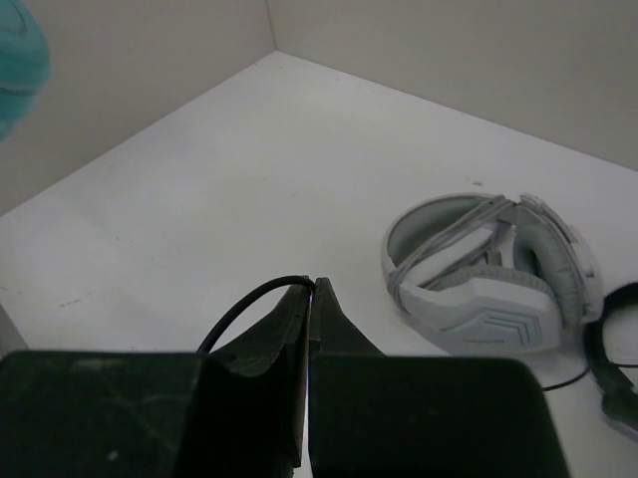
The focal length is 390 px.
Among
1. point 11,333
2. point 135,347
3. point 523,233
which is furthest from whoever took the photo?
point 11,333

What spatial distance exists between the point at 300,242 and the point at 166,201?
0.777ft

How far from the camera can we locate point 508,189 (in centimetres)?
54.5

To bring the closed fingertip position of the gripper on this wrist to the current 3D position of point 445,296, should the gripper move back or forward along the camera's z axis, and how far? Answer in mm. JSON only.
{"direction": "forward", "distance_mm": 222}

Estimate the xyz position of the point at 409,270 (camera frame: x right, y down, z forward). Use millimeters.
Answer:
(84, 35, 406)

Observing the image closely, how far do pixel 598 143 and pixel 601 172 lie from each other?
0.043 m

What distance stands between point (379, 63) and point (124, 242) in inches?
21.07

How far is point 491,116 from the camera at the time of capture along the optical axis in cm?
63.6

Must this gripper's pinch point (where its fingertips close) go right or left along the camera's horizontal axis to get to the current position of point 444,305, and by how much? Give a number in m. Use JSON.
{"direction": "right", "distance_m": 0.115}

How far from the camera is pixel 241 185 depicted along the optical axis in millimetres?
610

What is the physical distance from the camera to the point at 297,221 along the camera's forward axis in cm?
55.0

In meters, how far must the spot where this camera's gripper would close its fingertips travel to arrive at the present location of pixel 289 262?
0.360

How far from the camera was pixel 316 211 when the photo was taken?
55.8cm

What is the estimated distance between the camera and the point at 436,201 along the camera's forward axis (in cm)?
49.0

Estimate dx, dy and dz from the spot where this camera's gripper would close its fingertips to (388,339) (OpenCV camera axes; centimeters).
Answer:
(7.2, 9.3, 27.7)

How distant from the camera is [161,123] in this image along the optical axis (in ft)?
2.457

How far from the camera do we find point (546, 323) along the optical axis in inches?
13.24

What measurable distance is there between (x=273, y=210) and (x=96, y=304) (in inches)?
10.29

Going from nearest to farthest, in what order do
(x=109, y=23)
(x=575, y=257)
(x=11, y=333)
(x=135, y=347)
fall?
(x=575, y=257) → (x=135, y=347) → (x=11, y=333) → (x=109, y=23)

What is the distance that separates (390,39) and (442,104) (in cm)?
14.3

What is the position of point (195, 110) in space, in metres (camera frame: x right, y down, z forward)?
(-0.260, -0.249, 0.768)

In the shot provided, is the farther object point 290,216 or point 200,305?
point 290,216

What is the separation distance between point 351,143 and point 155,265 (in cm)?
35.4

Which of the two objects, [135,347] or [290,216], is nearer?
[135,347]

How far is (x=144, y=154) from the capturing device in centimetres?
69.2

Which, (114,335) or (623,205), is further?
(623,205)

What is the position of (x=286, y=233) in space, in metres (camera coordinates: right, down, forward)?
(-0.056, -0.004, 0.539)
